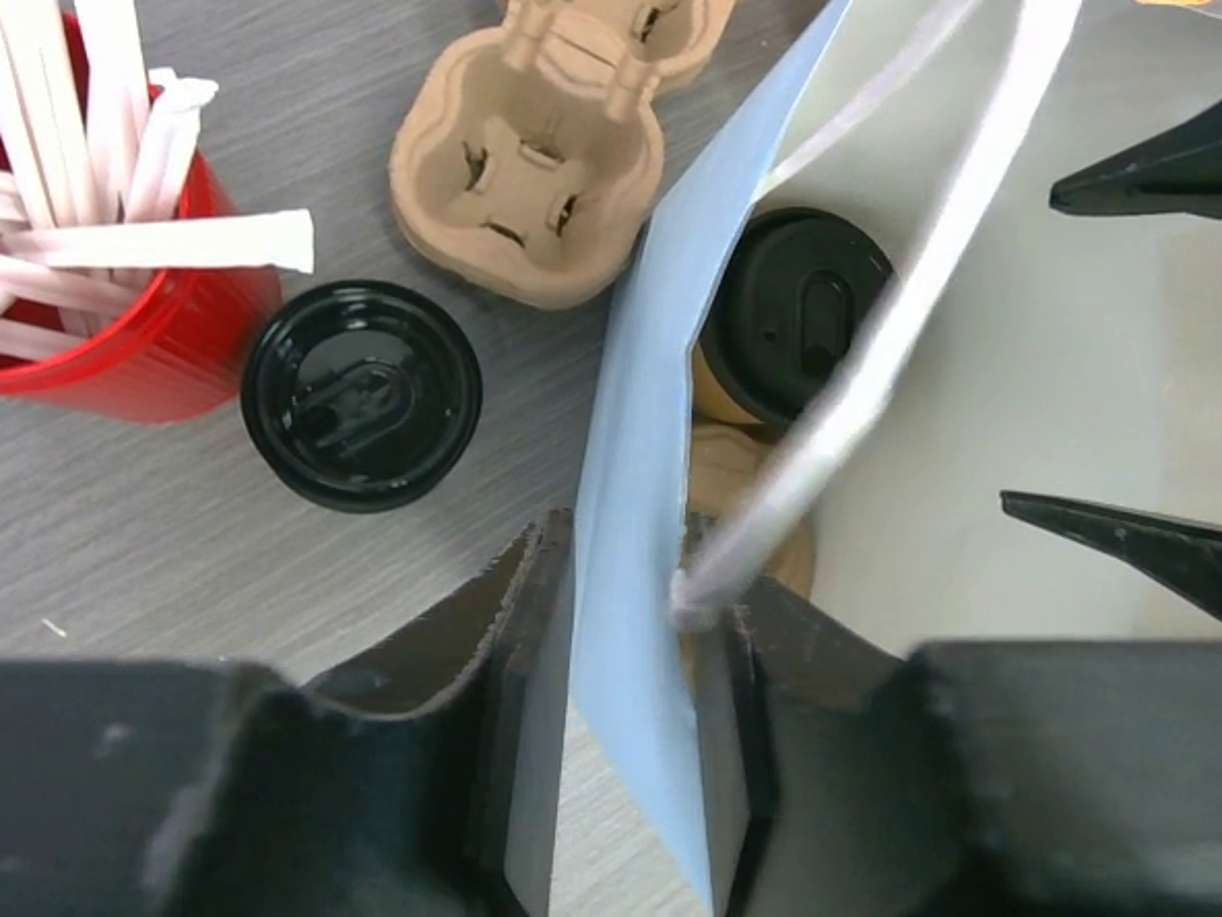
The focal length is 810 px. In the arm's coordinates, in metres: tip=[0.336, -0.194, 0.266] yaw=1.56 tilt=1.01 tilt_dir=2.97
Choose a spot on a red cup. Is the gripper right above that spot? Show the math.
Red cup: pixel (170, 360)
Spot straight below the gripper: (503, 518)
Gap right in the picture ≈ -0.118 m
Gap up in the picture ≈ 0.051 m
Picture right, in the arm's axes = (cos(yaw), sin(yaw)) = (cos(1.56), sin(1.56)) = (0.011, 1.000)
Picture up, in the arm's axes = (-sin(yaw), cos(yaw)) = (-1.000, 0.011)
Move = gap right × picture right + gap up × picture up = -0.118 × (0.011, 1.000) + 0.051 × (-1.000, 0.011) = (-0.052, -0.117) m
New position = tip + move = (0.336, -0.194) + (-0.052, -0.117) = (0.284, -0.311) m
Length of the move = √((-0.052)² + (-0.117)²) = 0.128 m
Lined up (within 0.02 m)? 0.128 ≥ 0.02, so no
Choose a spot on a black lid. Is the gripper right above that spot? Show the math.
Black lid: pixel (362, 391)
Spot straight below the gripper: (503, 518)
Gap right in the picture ≈ -0.062 m
Gap up in the picture ≈ 0.050 m
Picture right, in the arm's axes = (cos(yaw), sin(yaw)) = (cos(1.56), sin(1.56)) = (0.011, 1.000)
Picture up, in the arm's axes = (-sin(yaw), cos(yaw)) = (-1.000, 0.011)
Move = gap right × picture right + gap up × picture up = -0.062 × (0.011, 1.000) + 0.050 × (-1.000, 0.011) = (-0.051, -0.061) m
New position = tip + move = (0.336, -0.194) + (-0.051, -0.061) = (0.285, -0.255) m
Length of the move = √((-0.051)² + (-0.061)²) = 0.080 m
Lined up (within 0.02 m)? 0.080 ≥ 0.02, so no
